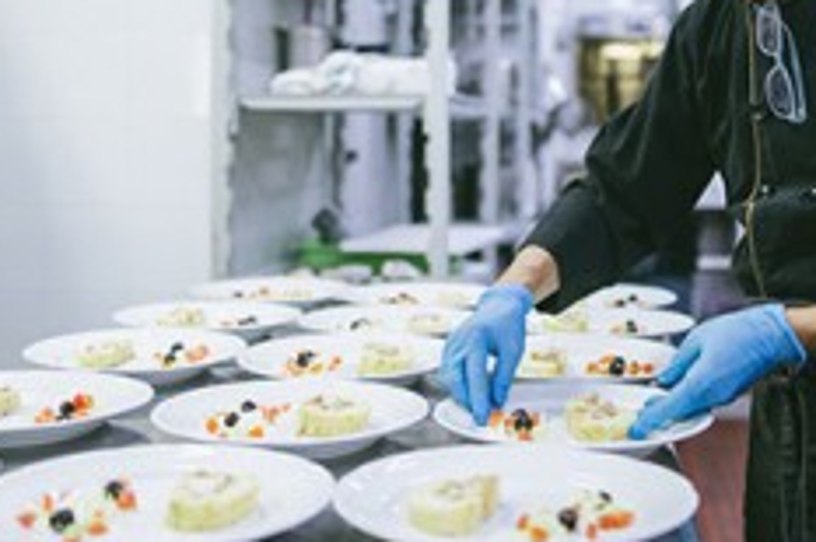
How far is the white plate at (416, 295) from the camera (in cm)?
263.6
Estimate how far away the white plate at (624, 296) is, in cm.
256.0
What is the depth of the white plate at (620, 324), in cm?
225.6
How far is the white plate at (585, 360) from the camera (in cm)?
194.1
